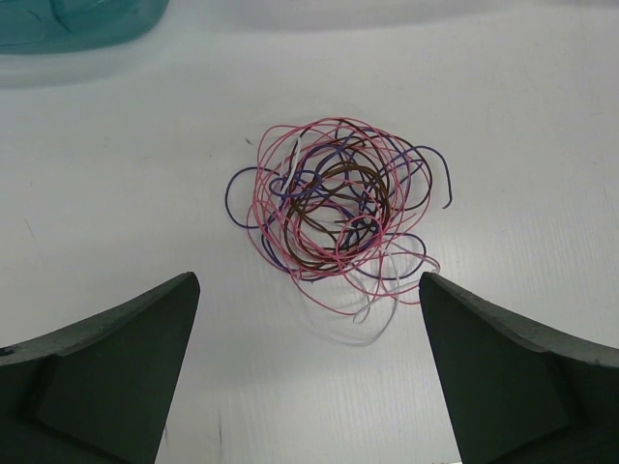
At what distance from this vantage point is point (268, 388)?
0.957 ft

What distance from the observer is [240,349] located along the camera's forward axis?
0.962 ft

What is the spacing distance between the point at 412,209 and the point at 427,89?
104mm

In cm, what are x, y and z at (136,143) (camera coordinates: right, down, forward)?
(-14.1, -7.6, 30.3)

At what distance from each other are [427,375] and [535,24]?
316 millimetres

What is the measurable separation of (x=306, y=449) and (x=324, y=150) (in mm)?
235

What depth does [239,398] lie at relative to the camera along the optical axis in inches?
11.42

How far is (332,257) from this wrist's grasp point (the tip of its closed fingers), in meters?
0.149

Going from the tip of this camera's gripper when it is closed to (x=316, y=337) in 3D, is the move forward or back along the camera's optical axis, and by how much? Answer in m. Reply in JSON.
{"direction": "forward", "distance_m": 0.147}

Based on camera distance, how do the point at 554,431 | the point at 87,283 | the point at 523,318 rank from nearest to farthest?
1. the point at 554,431
2. the point at 523,318
3. the point at 87,283

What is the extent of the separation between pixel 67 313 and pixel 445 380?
0.938ft

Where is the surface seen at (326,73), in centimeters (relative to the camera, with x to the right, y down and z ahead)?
(1.2, -13.7, 31.6)

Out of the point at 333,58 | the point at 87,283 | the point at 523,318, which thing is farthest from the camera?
the point at 333,58

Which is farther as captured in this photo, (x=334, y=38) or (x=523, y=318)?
(x=334, y=38)

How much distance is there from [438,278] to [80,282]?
10.83 inches

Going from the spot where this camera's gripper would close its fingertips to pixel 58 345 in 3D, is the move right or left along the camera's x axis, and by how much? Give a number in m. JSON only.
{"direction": "left", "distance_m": 0.050}

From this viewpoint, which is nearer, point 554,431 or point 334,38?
point 554,431

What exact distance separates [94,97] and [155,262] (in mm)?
145

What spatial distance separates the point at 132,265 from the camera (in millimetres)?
295

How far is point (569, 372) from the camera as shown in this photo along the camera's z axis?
6.3 centimetres

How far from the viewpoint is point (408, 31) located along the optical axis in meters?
0.323

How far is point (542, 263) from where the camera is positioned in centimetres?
31.0

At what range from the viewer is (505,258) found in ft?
1.014

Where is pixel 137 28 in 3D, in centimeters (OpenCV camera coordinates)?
(-14.4, -17.3, 31.1)

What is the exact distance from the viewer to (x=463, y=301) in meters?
0.109

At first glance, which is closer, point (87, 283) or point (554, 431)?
point (554, 431)

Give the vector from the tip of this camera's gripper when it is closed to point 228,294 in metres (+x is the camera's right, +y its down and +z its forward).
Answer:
(-0.063, 0.027, 0.147)
